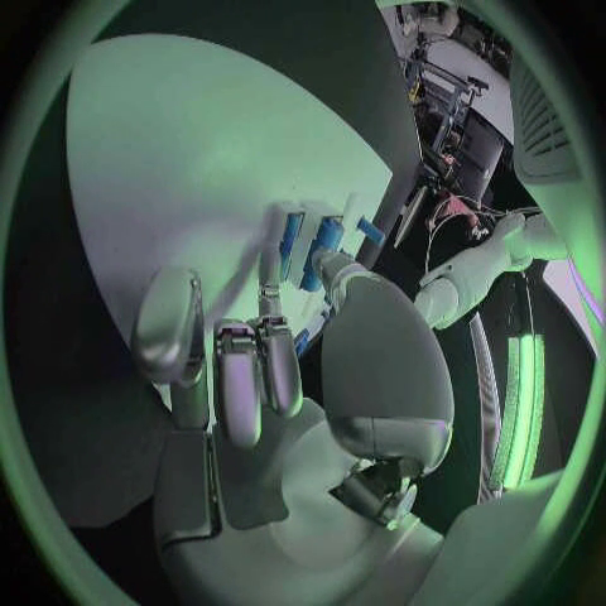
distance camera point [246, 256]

approximately 118 millimetres

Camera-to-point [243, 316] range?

approximately 152 millimetres

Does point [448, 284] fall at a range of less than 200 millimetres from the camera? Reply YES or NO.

NO

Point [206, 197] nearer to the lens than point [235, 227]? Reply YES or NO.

YES

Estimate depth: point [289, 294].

approximately 204 millimetres

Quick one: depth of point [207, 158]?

approximately 63 millimetres

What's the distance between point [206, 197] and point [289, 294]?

approximately 140 millimetres

